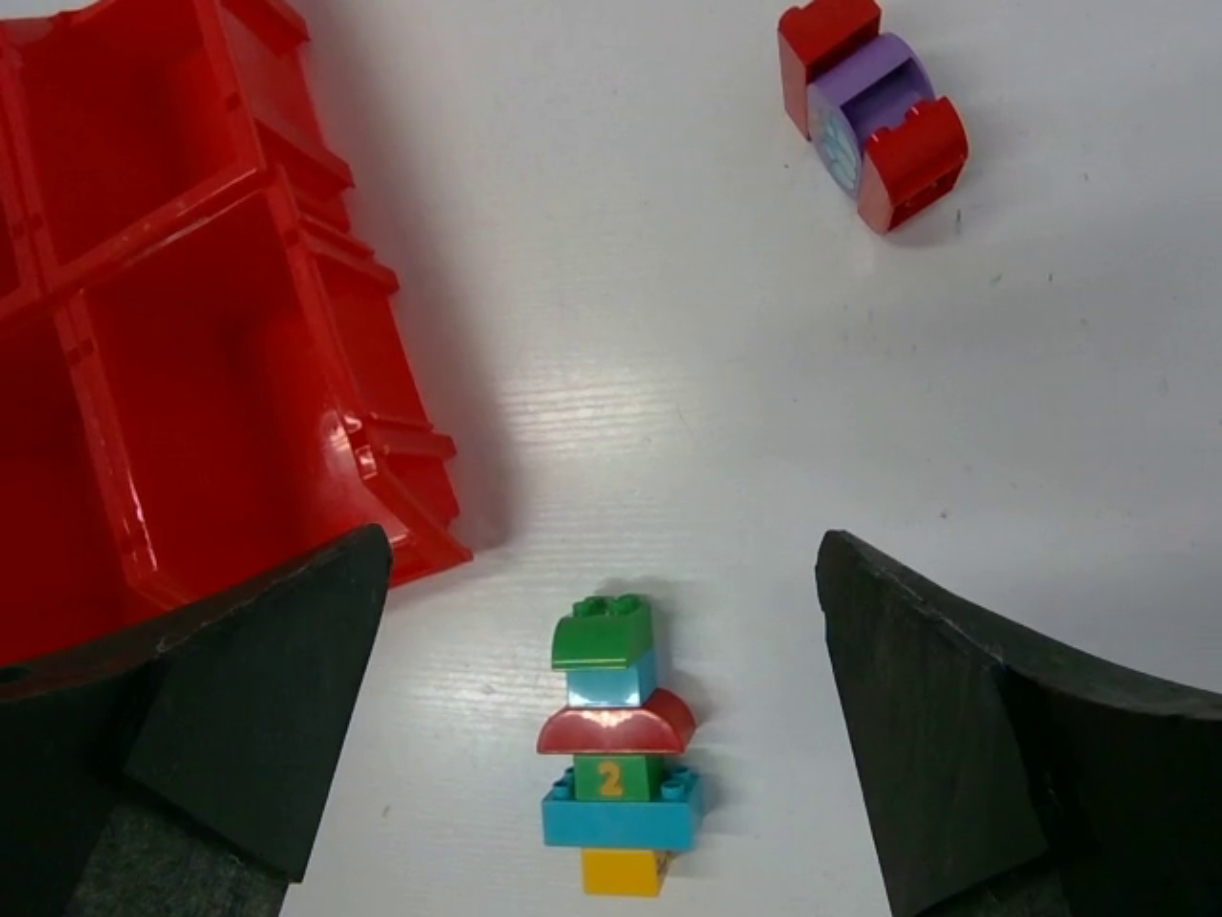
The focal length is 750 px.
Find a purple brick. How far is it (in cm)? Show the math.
Position in the image: (867, 94)
Opposite edges: (823, 76), (888, 127)
Apparent size = √((888 - 823)² + (127 - 76)²) = 83 px
True size ≈ 3.0 cm
Distance = focal length × true size / apparent size = 750 × 3.0 / 83 = 27.1 cm
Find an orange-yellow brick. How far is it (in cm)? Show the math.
Position in the image: (634, 874)
Opposite edges: (583, 873), (665, 873)
Apparent size = 665 - 583 = 82 px
True size ≈ 3.5 cm
Distance = focal length × true size / apparent size = 750 × 3.5 / 82 = 32.0 cm
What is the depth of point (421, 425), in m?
0.33
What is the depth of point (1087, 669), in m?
0.08
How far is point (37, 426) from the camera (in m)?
0.40
